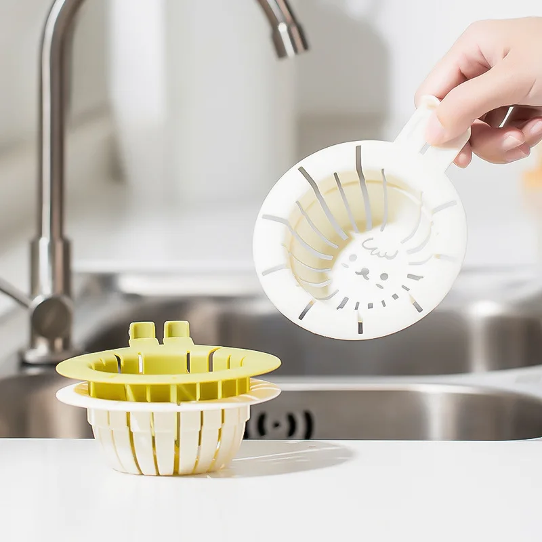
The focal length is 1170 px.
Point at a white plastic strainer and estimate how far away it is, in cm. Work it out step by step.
Location: (363, 234)
Opposite edges: (282, 311), (469, 133)
Size in pixels = √((469 − 282)² + (311 − 133)²) = 258 px
Physical size ≈ 13.3 cm
Distance = focal length × physical size / size in pixels = 1170 × 13.3 / 258 = 60.3 cm
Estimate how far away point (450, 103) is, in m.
0.628
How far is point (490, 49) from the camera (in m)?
0.715
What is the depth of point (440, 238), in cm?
59.5
